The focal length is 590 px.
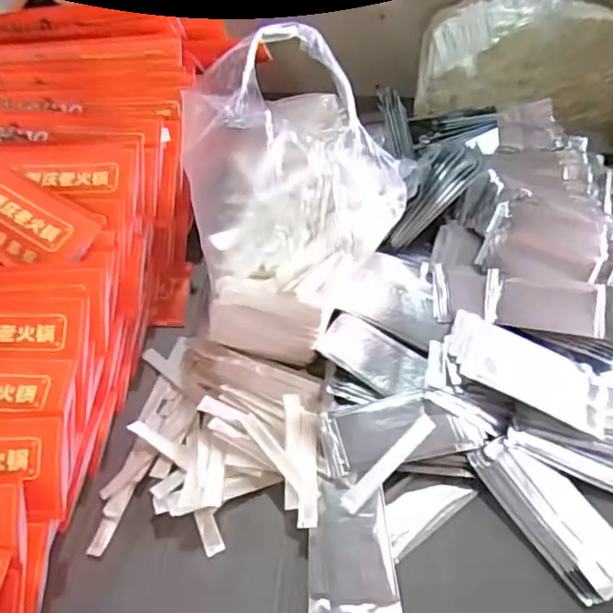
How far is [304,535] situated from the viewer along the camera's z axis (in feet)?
1.413

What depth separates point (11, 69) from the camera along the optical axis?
0.578m

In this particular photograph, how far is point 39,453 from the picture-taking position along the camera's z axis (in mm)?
401

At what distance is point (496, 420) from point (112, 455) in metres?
0.312

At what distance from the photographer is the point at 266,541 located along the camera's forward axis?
0.432 meters

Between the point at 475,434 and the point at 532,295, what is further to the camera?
the point at 532,295

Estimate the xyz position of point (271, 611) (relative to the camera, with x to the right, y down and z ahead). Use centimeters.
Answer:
(-2.4, 20.5, 39.9)

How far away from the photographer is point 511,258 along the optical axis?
0.528 meters

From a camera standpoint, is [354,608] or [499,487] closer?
[354,608]

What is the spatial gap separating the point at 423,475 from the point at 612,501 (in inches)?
5.56

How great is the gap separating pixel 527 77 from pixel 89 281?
1.814ft

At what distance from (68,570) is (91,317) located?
7.15 inches

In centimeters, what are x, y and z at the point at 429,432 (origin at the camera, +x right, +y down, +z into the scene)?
(9.5, 9.7, 45.7)

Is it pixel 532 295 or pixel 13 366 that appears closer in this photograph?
pixel 13 366

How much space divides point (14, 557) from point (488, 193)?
472 mm

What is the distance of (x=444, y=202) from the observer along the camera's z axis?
0.562 metres

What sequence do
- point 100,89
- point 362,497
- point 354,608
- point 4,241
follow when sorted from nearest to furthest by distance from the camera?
point 354,608
point 362,497
point 4,241
point 100,89

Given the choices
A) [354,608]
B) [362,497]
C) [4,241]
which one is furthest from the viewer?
[4,241]

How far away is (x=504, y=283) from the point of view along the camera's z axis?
52.6cm

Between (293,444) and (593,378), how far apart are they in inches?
10.13

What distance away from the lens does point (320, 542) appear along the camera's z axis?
16.74 inches

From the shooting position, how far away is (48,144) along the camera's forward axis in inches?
21.26

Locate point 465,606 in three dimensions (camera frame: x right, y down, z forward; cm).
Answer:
(10.8, 20.4, 40.3)
